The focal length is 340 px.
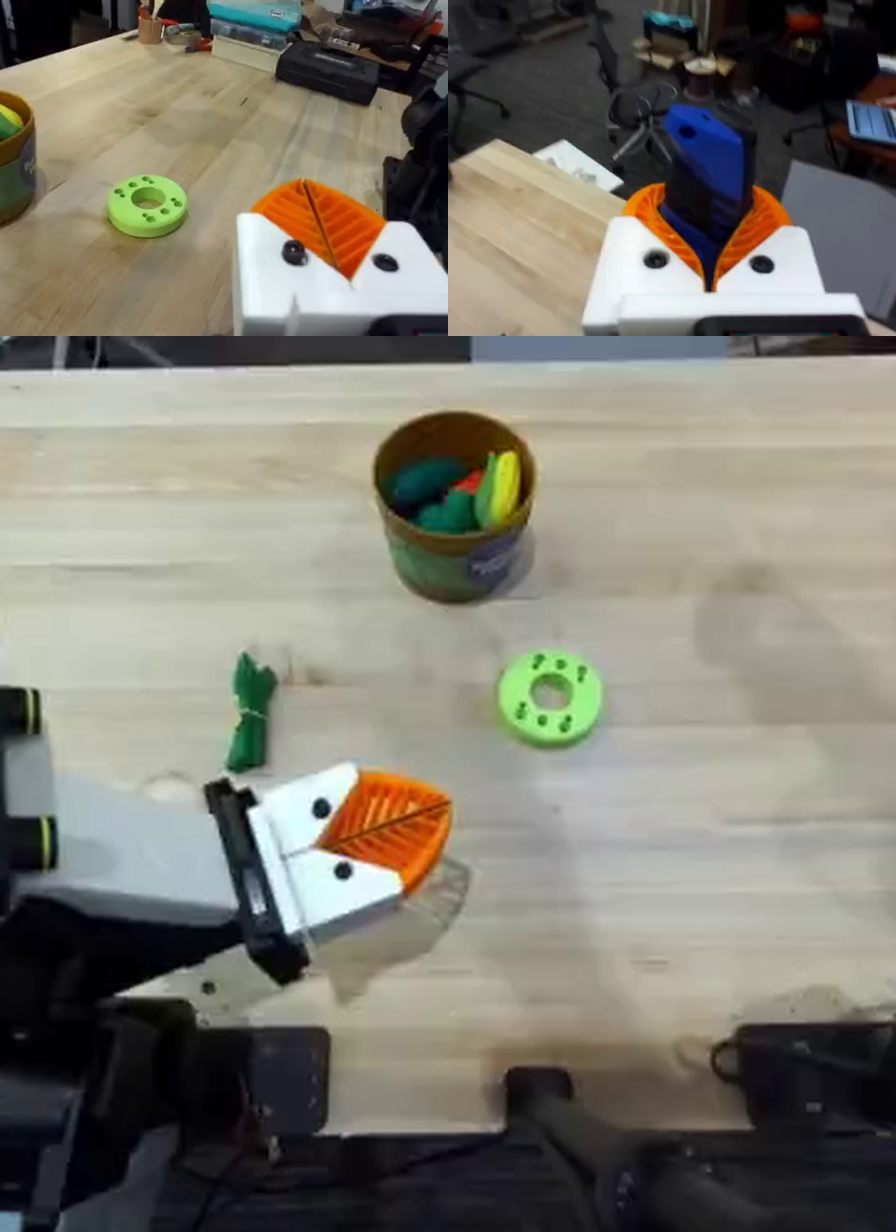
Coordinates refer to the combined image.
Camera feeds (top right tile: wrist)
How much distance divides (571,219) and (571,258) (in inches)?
4.36

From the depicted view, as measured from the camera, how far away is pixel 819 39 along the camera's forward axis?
2.767 m

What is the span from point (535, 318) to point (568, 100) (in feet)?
8.517

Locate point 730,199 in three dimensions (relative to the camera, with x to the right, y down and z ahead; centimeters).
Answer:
(2.5, 1.3, 14.2)

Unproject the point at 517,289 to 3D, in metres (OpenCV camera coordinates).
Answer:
(-0.303, 0.241, 0.708)

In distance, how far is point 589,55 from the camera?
3.751 meters

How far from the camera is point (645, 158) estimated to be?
2.385 m

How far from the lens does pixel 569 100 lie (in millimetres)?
3045

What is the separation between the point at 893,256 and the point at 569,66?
3.267 m

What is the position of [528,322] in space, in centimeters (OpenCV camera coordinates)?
(-26.2, 28.5, 65.8)

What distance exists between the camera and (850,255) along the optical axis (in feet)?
4.326

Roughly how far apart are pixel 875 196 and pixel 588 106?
2370mm

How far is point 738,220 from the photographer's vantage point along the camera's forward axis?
142 mm

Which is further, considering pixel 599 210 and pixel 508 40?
pixel 508 40

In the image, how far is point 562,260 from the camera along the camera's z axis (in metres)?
0.758

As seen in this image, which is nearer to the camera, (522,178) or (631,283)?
(631,283)

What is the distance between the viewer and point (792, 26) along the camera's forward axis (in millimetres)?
2728

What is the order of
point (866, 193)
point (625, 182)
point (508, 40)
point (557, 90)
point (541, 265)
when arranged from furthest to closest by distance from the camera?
point (508, 40)
point (557, 90)
point (625, 182)
point (866, 193)
point (541, 265)

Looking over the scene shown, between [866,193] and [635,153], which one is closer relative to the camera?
[866,193]

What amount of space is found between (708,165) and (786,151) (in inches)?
95.19

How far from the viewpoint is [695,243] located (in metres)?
0.150

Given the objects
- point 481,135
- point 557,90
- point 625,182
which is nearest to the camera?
point 625,182

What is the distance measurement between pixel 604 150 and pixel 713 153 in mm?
2430
